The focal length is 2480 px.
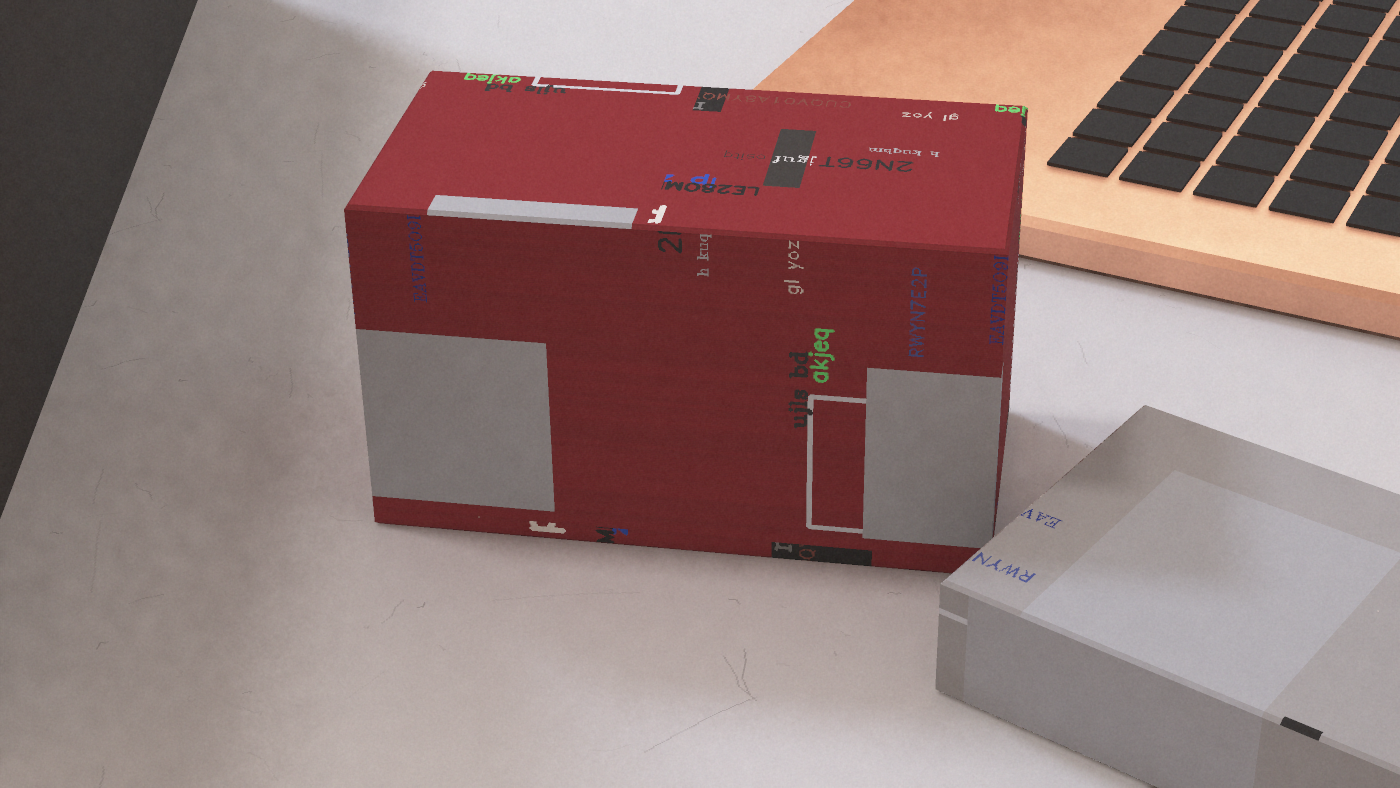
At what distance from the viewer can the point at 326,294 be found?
23.61 inches

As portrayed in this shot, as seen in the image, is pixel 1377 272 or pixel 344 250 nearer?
pixel 1377 272

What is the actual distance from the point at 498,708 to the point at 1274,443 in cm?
18.5

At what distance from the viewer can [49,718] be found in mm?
464

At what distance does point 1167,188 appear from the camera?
24.21 inches

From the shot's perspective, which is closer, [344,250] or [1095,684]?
[1095,684]

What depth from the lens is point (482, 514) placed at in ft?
1.673

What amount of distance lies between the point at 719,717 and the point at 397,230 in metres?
0.112

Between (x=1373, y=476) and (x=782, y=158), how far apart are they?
146 millimetres

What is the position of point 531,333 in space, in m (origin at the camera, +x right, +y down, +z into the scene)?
(-0.033, -0.012, 0.485)

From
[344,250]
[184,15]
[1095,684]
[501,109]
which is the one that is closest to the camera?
[1095,684]

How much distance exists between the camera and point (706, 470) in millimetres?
495

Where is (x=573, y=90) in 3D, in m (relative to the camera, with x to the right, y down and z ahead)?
(-0.027, -0.064, 0.520)

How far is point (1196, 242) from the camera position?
592 millimetres

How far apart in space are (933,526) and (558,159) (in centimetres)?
10.4

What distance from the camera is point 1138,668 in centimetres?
43.3

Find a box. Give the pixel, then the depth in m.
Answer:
(691, 317), 0.477 m

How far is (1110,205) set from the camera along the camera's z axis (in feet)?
1.996
